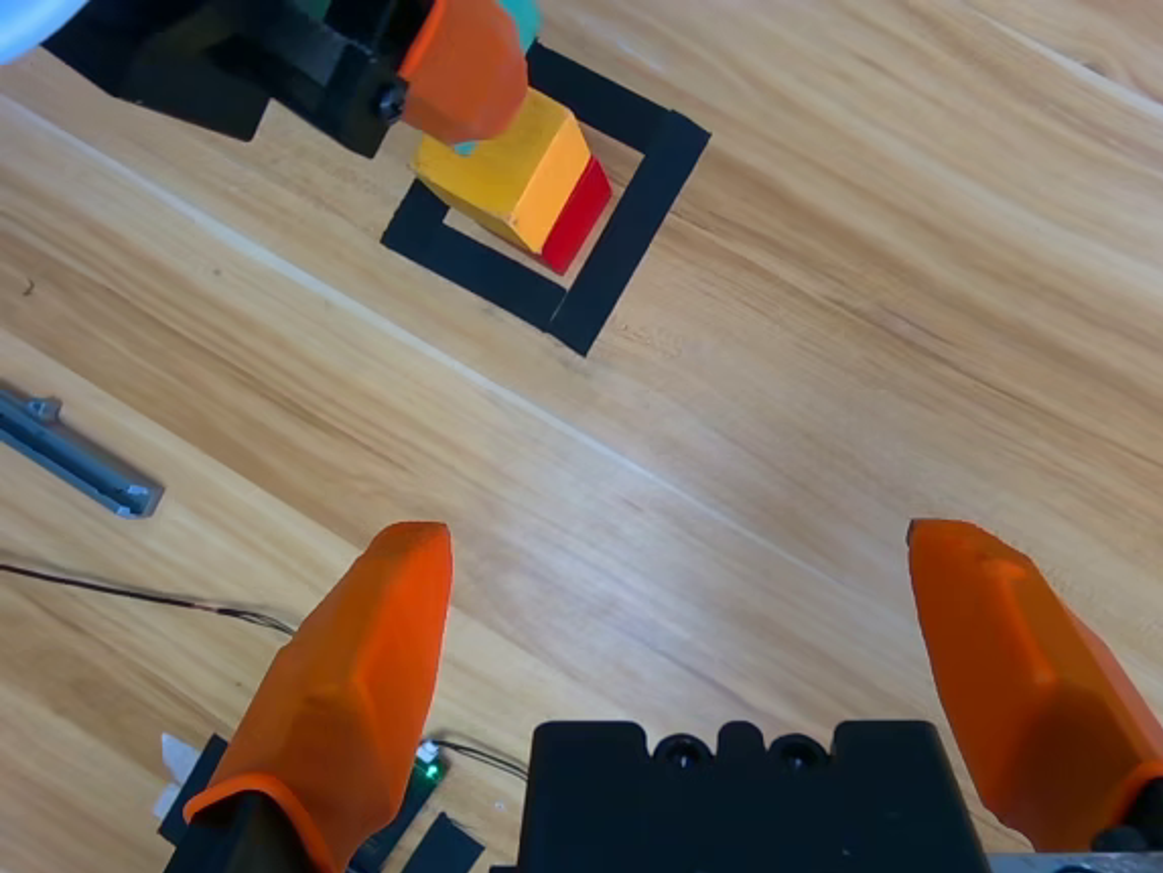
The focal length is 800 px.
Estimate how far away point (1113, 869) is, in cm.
7.9
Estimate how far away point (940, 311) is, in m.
0.31
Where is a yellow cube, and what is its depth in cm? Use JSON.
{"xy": [522, 167], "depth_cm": 24.7}
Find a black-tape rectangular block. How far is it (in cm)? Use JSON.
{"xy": [646, 183], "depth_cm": 32.1}
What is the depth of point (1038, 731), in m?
0.11
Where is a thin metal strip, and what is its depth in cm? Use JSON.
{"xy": [80, 459], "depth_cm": 34.1}
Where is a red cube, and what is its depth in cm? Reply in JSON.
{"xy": [583, 210], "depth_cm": 30.1}
